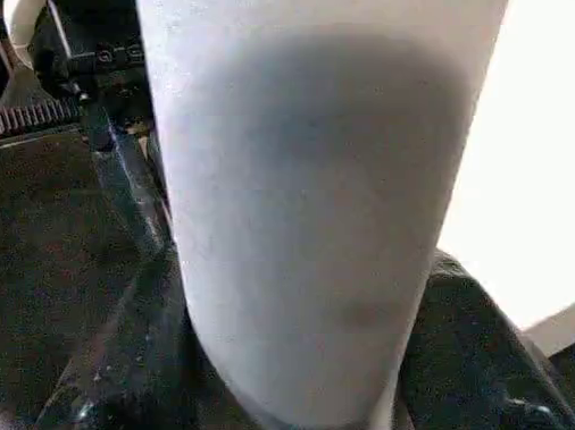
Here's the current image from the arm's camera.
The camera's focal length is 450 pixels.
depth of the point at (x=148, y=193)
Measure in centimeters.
15.6 centimeters
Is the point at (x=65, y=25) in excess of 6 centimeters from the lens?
yes
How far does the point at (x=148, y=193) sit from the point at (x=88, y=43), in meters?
0.054 meters
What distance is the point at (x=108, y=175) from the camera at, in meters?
0.159 meters
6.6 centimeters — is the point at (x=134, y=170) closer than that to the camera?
no
